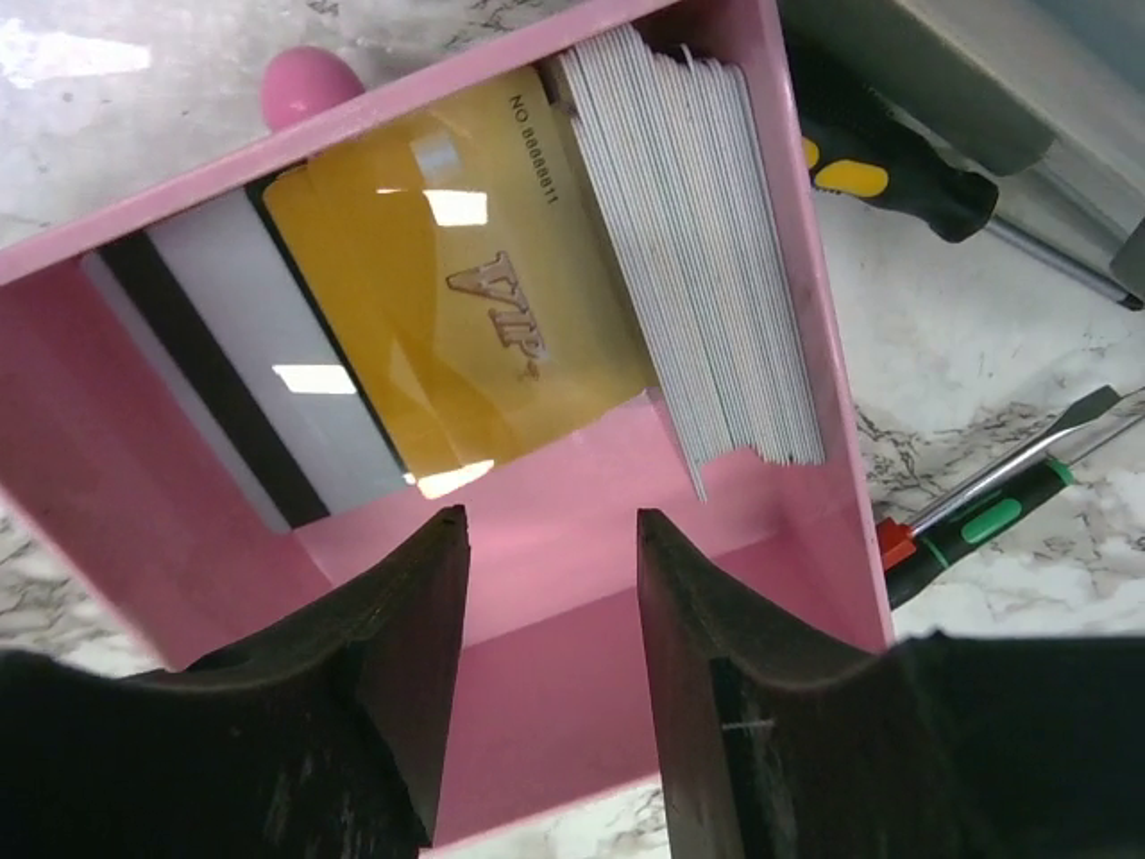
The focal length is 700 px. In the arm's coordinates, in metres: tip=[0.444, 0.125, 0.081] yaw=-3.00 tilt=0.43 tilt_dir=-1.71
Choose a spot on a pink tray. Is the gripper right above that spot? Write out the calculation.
Pink tray: at (104, 466)
Spot straight below the gripper: (538, 447)
Offset right in the picture ≈ -0.091 m
Offset up in the picture ≈ 0.017 m, ignoring height (the point only appears below the landing spot because of the viewpoint)
Picture right, in the arm's axes = (cos(yaw), sin(yaw)) = (cos(-3.00), sin(-3.00)) = (-0.990, -0.141)
Picture up, in the arm's axes = (-sin(yaw), cos(yaw)) = (0.141, -0.990)
Move = offset right * picture right + offset up * picture up = -0.091 * (-0.990, -0.141) + 0.017 * (0.141, -0.990) = (0.092, -0.004) m
Target = tip + move = (0.444, 0.125) + (0.092, -0.004) = (0.536, 0.121) m
Distance to move = sqrt(0.092^2 + (-0.004)^2) = 0.092 m
Lined up (within 0.02 m)? 0.092 >= 0.02, so no
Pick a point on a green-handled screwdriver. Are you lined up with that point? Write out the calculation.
Green-handled screwdriver: at (992, 514)
Spot straight below the gripper: (538, 447)
Offset right in the picture ≈ 0.151 m
Offset up in the picture ≈ -0.047 m
Picture right, in the arm's axes = (cos(yaw), sin(yaw)) = (cos(-3.00), sin(-3.00)) = (-0.990, -0.141)
Picture up, in the arm's axes = (-sin(yaw), cos(yaw)) = (0.141, -0.990)
Move = offset right * picture right + offset up * picture up = 0.151 * (-0.990, -0.141) + (-0.047) * (0.141, -0.990) = (-0.156, 0.025) m
Target = tip + move = (0.444, 0.125) + (-0.156, 0.025) = (0.288, 0.150) m
Distance to move = sqrt((-0.156)^2 + 0.025^2) = 0.158 m
Lined up (within 0.02 m)? 0.158 >= 0.02, so no
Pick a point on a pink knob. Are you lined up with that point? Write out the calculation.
Pink knob: at (308, 81)
Spot straight below the gripper: (538, 447)
Offset right in the picture ≈ -0.041 m
Offset up in the picture ≈ 0.087 m
Picture right, in the arm's axes = (cos(yaw), sin(yaw)) = (cos(-3.00), sin(-3.00)) = (-0.990, -0.141)
Picture up, in the arm's axes = (-sin(yaw), cos(yaw)) = (0.141, -0.990)
Move = offset right * picture right + offset up * picture up = -0.041 * (-0.990, -0.141) + 0.087 * (0.141, -0.990) = (0.053, -0.080) m
Target = tip + move = (0.444, 0.125) + (0.053, -0.080) = (0.497, 0.045) m
Distance to move = sqrt(0.053^2 + (-0.080)^2) = 0.096 m
Lined up (within 0.02 m)? 0.096 >= 0.02, so no
